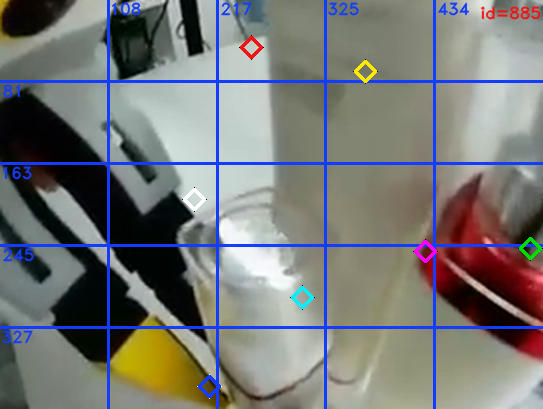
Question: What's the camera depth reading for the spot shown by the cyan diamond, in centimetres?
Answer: 7.5

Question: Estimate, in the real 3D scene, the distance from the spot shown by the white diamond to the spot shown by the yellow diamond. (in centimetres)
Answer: 22.6

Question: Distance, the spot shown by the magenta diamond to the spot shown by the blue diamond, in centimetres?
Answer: 8.4

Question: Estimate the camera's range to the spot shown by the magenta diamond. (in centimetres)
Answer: 6.9

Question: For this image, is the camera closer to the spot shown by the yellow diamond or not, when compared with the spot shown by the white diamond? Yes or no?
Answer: yes

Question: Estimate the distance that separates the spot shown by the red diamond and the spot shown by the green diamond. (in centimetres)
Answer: 57.7

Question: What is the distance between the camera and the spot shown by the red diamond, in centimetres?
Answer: 56.7

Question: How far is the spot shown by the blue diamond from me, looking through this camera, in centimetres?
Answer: 11.5

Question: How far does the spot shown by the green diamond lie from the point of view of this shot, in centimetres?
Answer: 5.3

